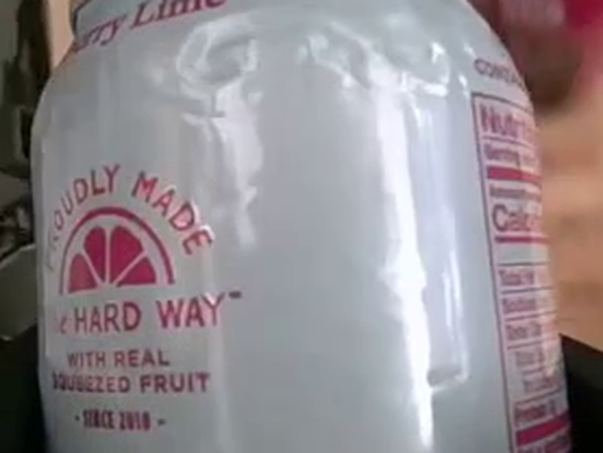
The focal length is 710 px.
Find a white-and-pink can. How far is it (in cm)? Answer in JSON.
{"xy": [294, 245], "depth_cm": 6.8}
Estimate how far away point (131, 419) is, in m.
0.07
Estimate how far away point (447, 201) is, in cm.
7.2
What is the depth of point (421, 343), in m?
0.07
